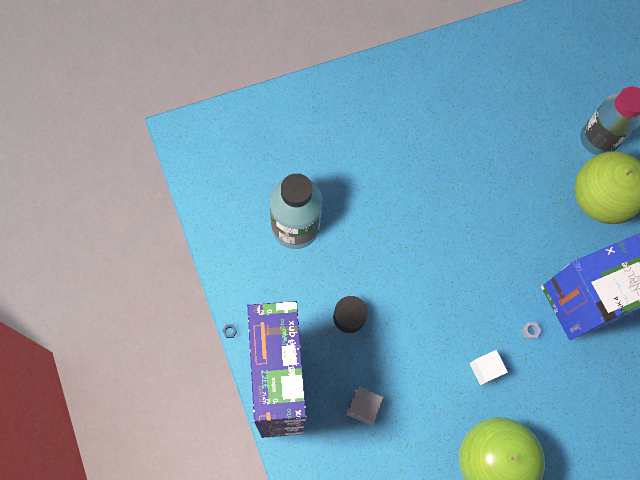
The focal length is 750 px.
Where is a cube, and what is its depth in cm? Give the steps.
Position in the image: (364, 405)
Opposite edges: (359, 419), (370, 391)
Size in the image = √((370 - 359)² + (419 - 391)²) = 30 px
Real size ≈ 2.9 cm
Depth = focal length × real size / size in the image = 750 × 2.9 / 30 = 72.5 cm
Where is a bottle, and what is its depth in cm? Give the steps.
Position in the image: (295, 211)
Opposite edges: (270, 211), (321, 211)
Size in the image = 321 - 270 = 51 px
Real size ≈ 5.0 cm
Depth = focal length × real size / size in the image = 750 × 5.0 / 51 = 73.5 cm
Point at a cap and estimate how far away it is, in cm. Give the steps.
Position in the image: (350, 314)
Opposite edges: (350, 296), (350, 332)
Size in the image = 332 - 296 = 36 px
Real size ≈ 3.7 cm
Depth = focal length × real size / size in the image = 750 × 3.7 / 36 = 77.1 cm
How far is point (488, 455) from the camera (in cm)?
68.3
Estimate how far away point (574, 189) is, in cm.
81.9
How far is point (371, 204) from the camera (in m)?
0.83
